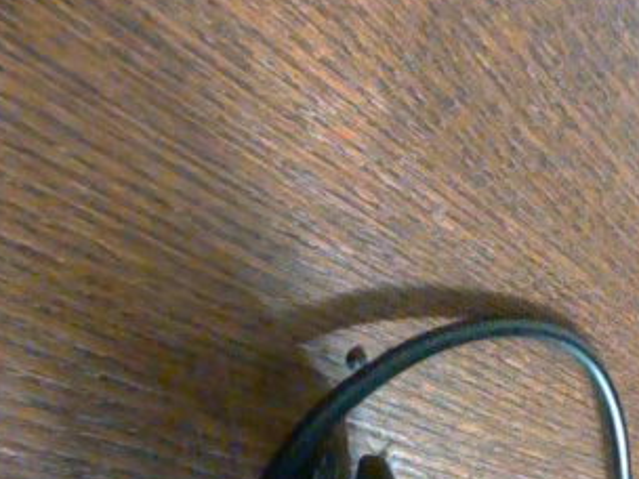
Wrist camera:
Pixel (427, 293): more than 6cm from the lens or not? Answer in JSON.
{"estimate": true}
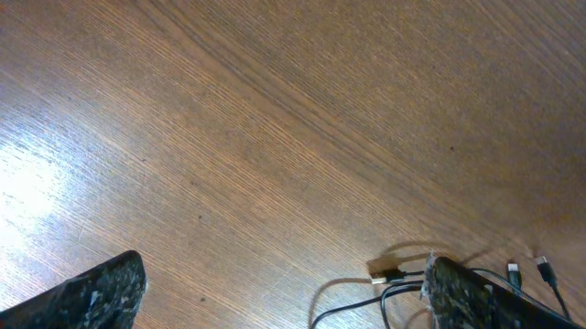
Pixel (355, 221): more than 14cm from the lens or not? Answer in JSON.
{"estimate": true}
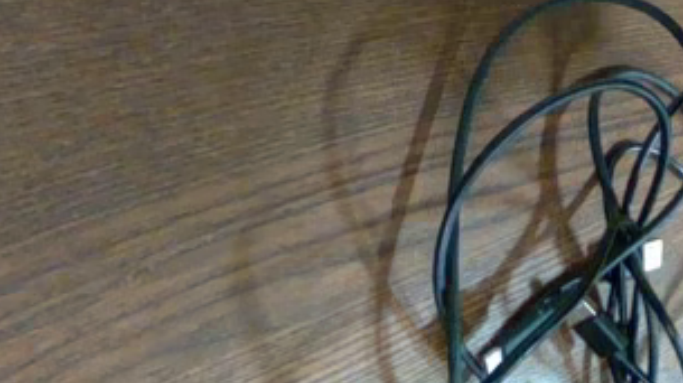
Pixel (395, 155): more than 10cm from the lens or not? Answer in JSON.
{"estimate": true}
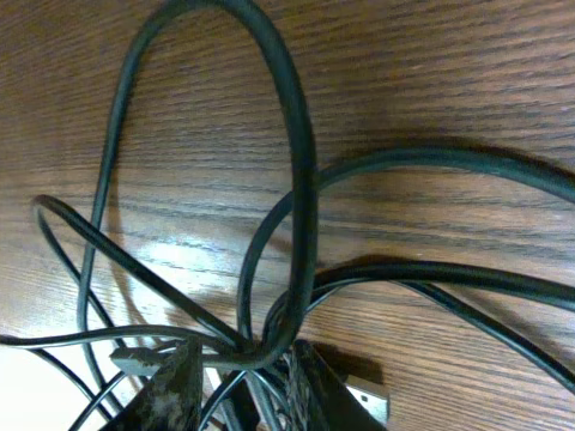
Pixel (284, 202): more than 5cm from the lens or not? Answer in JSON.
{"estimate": true}
